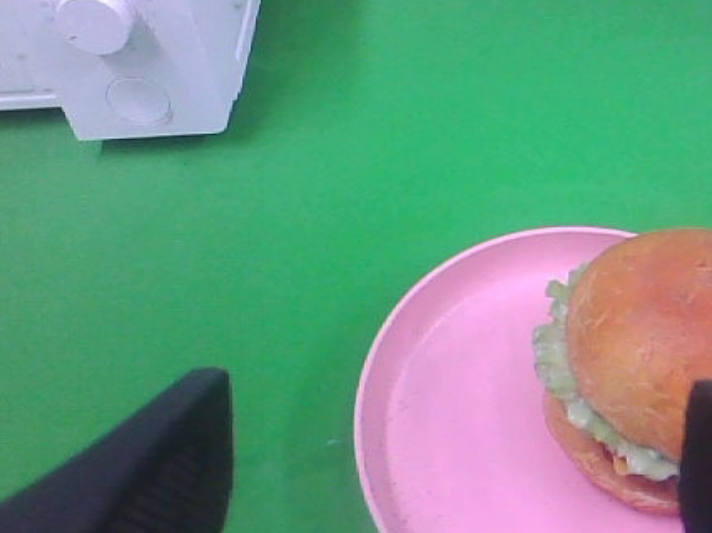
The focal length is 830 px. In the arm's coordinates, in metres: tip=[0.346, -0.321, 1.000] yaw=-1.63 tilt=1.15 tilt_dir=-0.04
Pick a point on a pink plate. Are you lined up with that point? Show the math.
Pink plate: pixel (465, 463)
Spot straight below the gripper: below the image
Offset right in the image ≈ -0.004 m
Offset up in the image ≈ 0.125 m
Image right, in the arm's axes = (cos(yaw), sin(yaw)) = (cos(-1.63), sin(-1.63)) = (-0.059, -0.998)
Image up, in the arm's axes = (-sin(yaw), cos(yaw)) = (0.998, -0.059)
Move = offset right × image right + offset up × image up = -0.004 × (-0.059, -0.998) + 0.125 × (0.998, -0.059) = (0.125, -0.003) m
Target = tip + move = (0.346, -0.321) + (0.125, -0.003) = (0.471, -0.324) m
Length of the move = √(0.125² + (-0.003)²) = 0.125 m
Lined up (within 0.02 m)? 0.125 ≥ 0.02, so no
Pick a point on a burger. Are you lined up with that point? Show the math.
Burger: pixel (692, 355)
Spot straight below the gripper: below the image
Offset right in the image ≈ 0.082 m
Offset up in the image ≈ 0.118 m
Image right, in the arm's axes = (cos(yaw), sin(yaw)) = (cos(-1.63), sin(-1.63)) = (-0.059, -0.998)
Image up, in the arm's axes = (-sin(yaw), cos(yaw)) = (0.998, -0.059)
Move = offset right × image right + offset up × image up = 0.082 × (-0.059, -0.998) + 0.118 × (0.998, -0.059) = (0.113, -0.089) m
Target = tip + move = (0.346, -0.321) + (0.113, -0.089) = (0.459, -0.410) m
Length of the move = √(0.113² + (-0.089)²) = 0.144 m
Lined up (within 0.02 m)? 0.144 ≥ 0.02, so no
